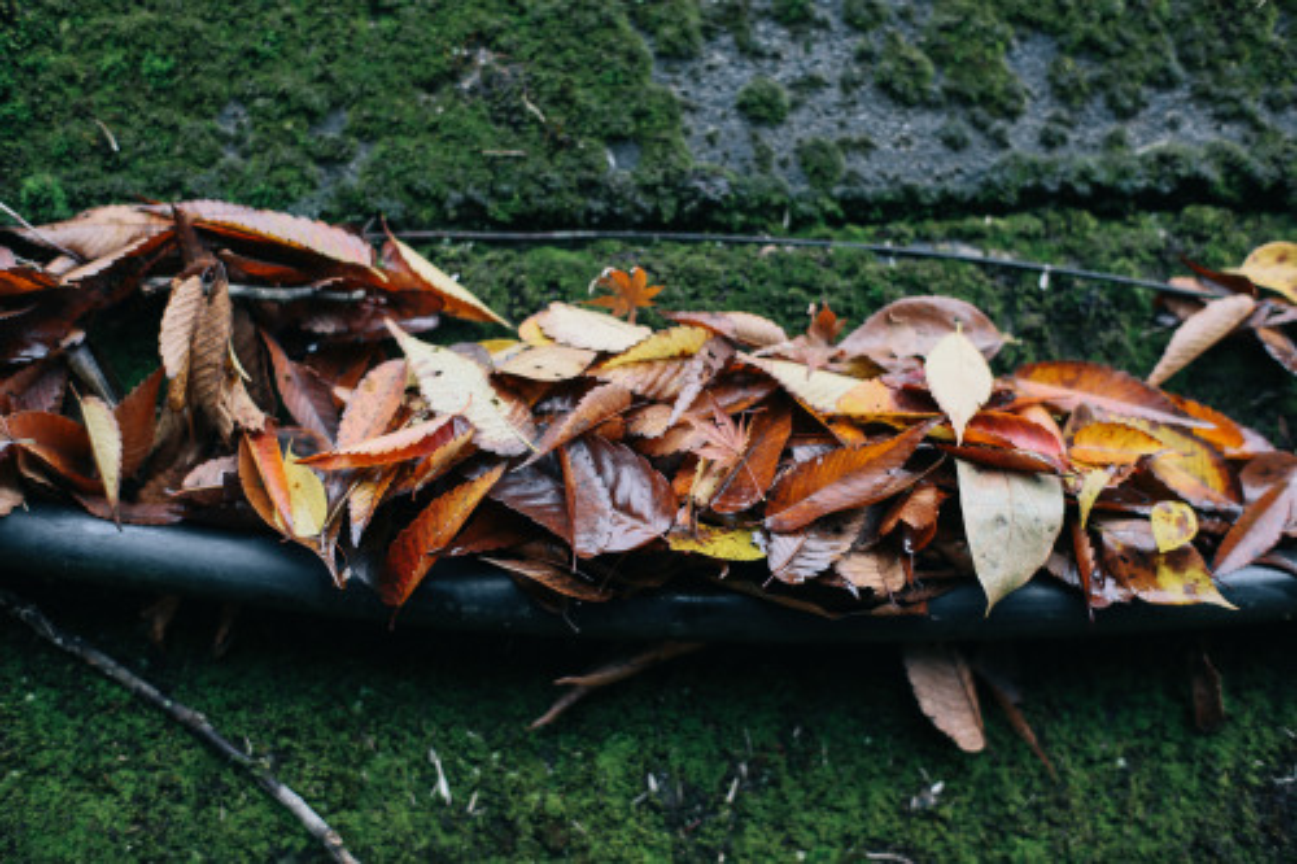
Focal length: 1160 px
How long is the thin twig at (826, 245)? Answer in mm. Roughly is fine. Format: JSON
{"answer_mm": 429}
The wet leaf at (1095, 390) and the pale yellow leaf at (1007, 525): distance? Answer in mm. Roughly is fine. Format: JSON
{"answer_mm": 129}
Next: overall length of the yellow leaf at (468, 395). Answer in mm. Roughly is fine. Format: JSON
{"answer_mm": 80}
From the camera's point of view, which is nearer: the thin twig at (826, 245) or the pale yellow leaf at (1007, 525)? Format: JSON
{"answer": "pale yellow leaf"}
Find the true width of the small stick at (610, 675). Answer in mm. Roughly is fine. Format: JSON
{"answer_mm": 9}
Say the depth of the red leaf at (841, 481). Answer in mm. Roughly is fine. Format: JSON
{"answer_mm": 492}
